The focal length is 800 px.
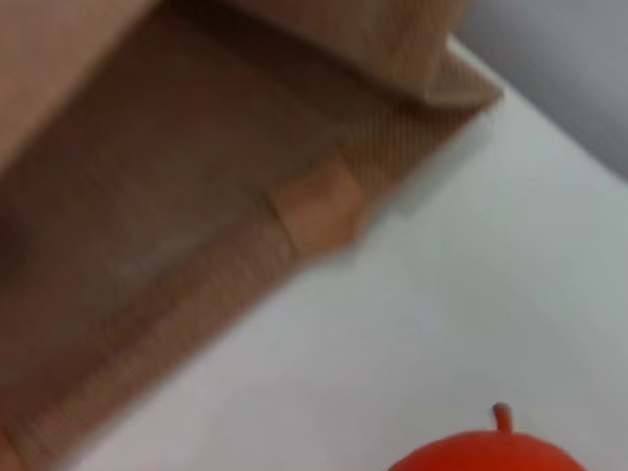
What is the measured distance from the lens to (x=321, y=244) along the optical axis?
1.055 ft

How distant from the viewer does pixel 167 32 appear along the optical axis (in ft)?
1.189

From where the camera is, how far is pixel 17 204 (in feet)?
1.008

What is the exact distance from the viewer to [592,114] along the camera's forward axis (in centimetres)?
39.8

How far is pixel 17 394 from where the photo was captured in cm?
27.4

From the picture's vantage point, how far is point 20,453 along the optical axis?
0.265 m

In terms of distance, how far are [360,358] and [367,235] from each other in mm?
55

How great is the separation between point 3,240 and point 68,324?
0.134 feet

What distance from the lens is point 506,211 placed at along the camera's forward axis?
359 millimetres

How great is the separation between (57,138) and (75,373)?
0.098 m

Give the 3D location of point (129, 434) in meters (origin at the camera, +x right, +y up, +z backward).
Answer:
(-0.062, -0.067, -0.278)

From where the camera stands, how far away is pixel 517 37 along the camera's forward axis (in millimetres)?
405

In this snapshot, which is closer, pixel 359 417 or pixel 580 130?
pixel 359 417

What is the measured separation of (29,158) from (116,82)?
5.0cm

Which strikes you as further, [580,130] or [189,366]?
[580,130]

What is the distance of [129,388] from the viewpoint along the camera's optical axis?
11.14 inches

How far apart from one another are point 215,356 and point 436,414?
0.280 feet

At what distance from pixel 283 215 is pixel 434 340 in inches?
3.07

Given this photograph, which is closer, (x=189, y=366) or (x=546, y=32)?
(x=189, y=366)

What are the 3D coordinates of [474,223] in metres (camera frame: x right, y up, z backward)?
(0.071, 0.005, -0.352)

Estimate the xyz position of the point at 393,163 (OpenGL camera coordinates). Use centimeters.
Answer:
(3.4, 3.1, -34.0)
